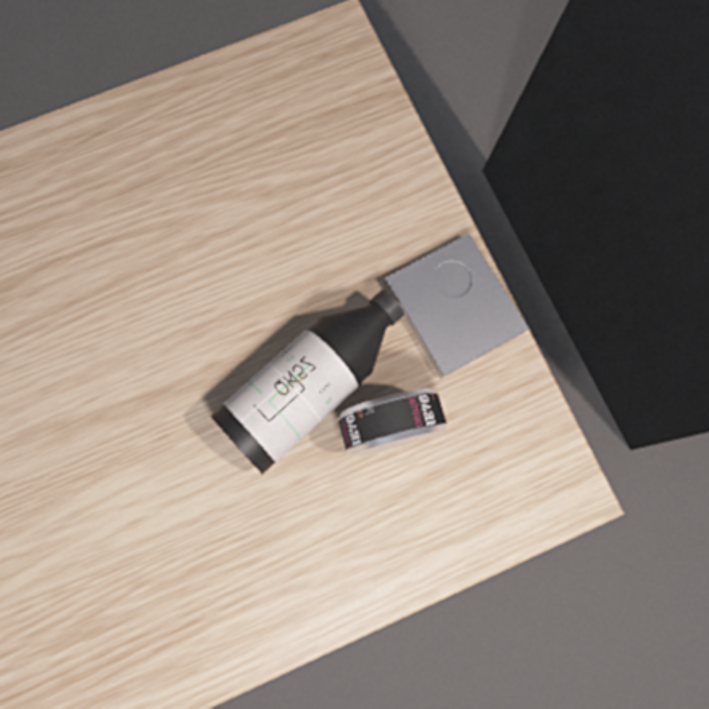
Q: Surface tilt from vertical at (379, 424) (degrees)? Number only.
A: 68
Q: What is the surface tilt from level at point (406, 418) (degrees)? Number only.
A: 8
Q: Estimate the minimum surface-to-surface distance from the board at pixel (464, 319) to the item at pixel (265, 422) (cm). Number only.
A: 1.0
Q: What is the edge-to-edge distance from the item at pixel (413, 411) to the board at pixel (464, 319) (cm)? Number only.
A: 2.8
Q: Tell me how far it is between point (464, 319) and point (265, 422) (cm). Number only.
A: 20.3
